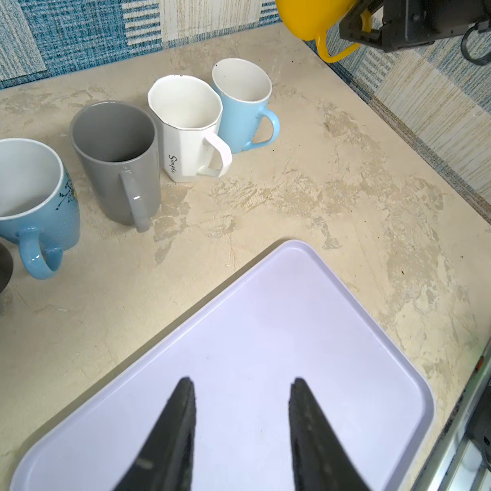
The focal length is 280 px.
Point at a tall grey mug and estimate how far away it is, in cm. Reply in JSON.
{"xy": [113, 130], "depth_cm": 30.9}
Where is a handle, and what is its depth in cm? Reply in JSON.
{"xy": [42, 263], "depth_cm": 23.8}
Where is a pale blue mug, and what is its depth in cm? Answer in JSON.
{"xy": [12, 186], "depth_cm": 28.1}
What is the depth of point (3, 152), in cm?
25.7
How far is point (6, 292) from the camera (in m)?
0.294
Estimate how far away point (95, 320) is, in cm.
30.2
